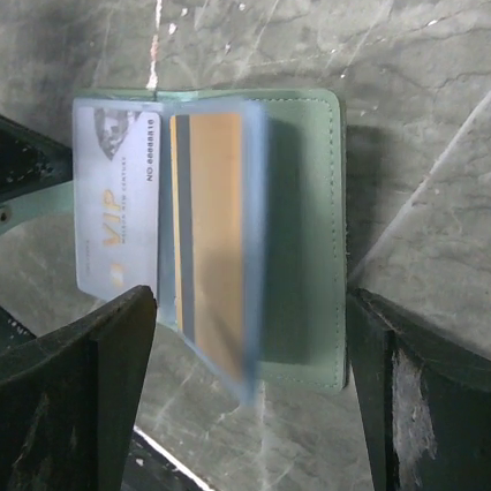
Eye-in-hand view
**Estimate the distance from the camera to the white VIP credit card. (Unit: cm)**
19.3 cm

**Would you say the white VIP credit card is left or right of the gripper?**
left

